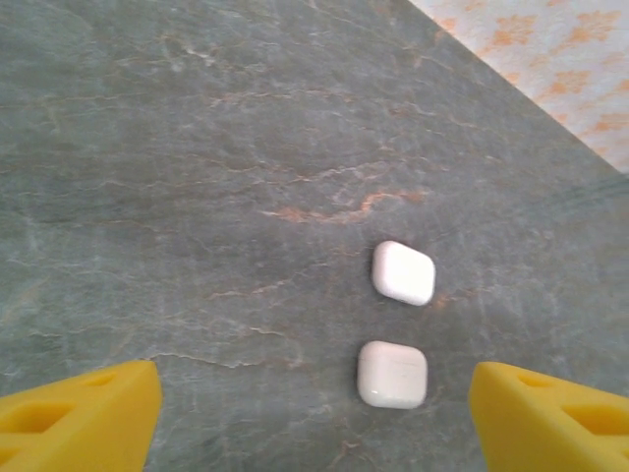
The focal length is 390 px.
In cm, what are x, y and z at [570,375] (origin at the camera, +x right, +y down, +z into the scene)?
(30.1, 16.0, 44.2)

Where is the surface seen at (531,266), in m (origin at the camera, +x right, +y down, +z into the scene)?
(0.260, 0.035, 0.451)

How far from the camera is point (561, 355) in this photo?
443 mm

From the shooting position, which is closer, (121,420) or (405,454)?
(121,420)

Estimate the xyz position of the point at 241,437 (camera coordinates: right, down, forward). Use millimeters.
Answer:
(-40, 117, 224)

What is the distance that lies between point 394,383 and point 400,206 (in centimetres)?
15.4

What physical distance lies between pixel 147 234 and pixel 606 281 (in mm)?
631

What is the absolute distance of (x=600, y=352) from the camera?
1.633ft

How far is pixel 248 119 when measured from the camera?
280 millimetres

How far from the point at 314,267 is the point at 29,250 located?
170mm

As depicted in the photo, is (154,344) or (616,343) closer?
(154,344)

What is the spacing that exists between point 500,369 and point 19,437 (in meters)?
0.090

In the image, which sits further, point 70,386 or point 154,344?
point 154,344

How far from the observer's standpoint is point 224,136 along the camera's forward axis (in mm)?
265

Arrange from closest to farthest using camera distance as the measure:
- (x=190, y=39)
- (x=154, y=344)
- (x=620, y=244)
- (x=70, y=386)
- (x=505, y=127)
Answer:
(x=70, y=386), (x=154, y=344), (x=190, y=39), (x=505, y=127), (x=620, y=244)

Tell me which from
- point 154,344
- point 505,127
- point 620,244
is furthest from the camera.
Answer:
point 620,244

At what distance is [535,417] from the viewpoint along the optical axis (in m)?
0.067

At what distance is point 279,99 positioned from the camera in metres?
0.300

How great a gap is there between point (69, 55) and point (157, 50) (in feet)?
0.174

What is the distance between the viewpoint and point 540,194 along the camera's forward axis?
1.670 ft

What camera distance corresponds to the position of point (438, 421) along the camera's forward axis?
312 millimetres

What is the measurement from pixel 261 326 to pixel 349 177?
0.475 ft

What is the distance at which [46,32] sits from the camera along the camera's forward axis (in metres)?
0.218
